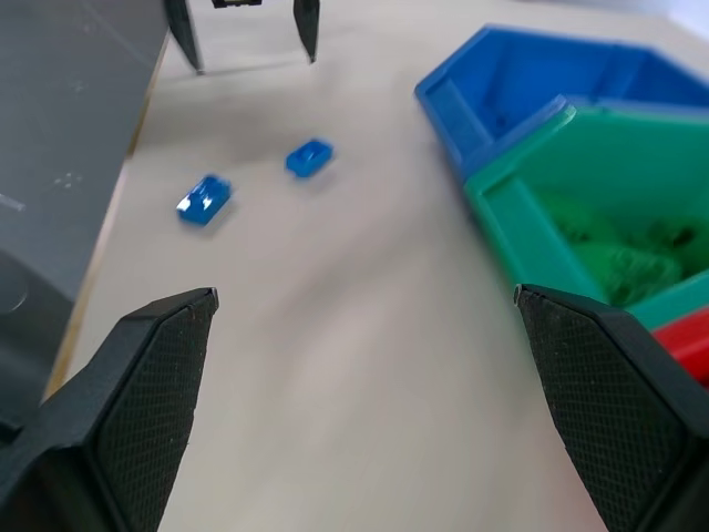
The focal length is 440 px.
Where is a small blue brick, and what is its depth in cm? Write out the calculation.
Location: (203, 202)
Edge pixels: (186, 221), (222, 180)
Span in the image = √((222 − 186)² + (221 − 180)²) = 55 px
Physical span ≈ 3.0 cm
Distance = focal length × physical span / span in the image = 440 × 3.0 / 55 = 24.0 cm
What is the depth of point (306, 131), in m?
0.314
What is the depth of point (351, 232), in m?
0.247
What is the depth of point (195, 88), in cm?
33.9
